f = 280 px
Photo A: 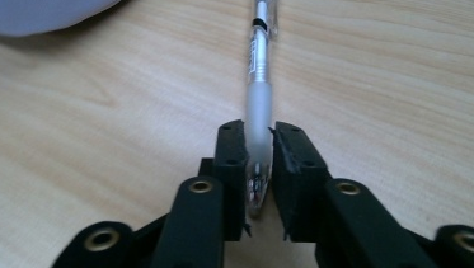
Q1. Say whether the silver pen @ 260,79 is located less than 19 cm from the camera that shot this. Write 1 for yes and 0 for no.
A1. 1

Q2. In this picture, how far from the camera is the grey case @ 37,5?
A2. About 11.6 cm.

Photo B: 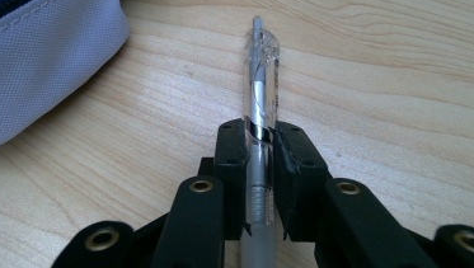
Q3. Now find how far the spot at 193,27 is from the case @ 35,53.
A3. About 7.1 cm.

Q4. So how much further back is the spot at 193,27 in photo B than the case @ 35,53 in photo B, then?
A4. About 4.8 cm.

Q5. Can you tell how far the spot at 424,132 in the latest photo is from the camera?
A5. About 12.1 cm.

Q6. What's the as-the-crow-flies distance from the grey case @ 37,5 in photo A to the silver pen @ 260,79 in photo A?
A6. About 10.0 cm.

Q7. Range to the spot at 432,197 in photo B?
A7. About 11.0 cm.

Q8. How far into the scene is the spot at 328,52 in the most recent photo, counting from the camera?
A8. About 13.6 cm.

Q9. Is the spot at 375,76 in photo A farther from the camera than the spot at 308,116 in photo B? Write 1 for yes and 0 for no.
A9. 1

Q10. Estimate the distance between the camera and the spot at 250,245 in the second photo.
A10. About 8.1 cm.

